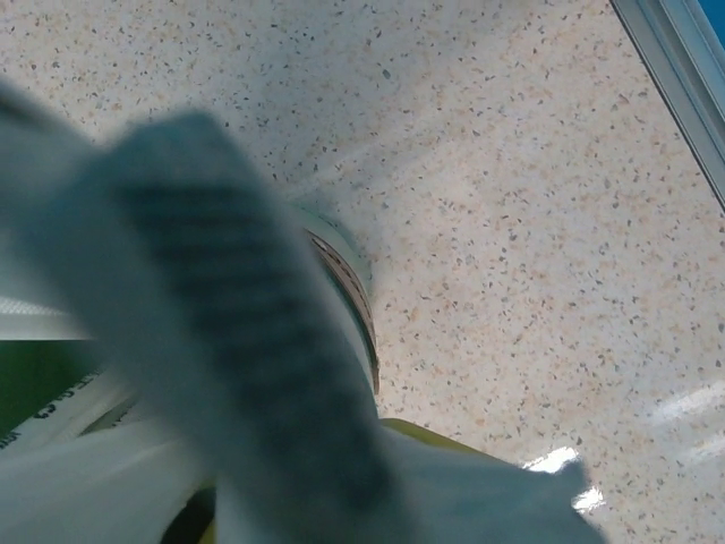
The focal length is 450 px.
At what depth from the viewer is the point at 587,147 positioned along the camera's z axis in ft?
0.74

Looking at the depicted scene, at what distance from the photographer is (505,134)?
0.23 m

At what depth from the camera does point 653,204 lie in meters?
0.22

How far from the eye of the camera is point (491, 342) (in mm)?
238

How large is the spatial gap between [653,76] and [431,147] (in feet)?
0.38

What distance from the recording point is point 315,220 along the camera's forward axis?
0.25 metres

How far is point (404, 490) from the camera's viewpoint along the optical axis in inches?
2.47

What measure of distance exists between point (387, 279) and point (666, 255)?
5.65 inches

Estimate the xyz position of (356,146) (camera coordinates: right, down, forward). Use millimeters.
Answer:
(-4, -70, 241)

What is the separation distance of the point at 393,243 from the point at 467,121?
7.5cm

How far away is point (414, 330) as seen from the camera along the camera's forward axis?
0.798 feet

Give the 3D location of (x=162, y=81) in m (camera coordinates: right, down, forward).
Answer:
(-0.115, -0.112, 0.252)

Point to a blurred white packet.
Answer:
[113,478]

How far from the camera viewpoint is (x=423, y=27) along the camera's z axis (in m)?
0.23

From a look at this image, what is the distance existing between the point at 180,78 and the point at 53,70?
0.08m
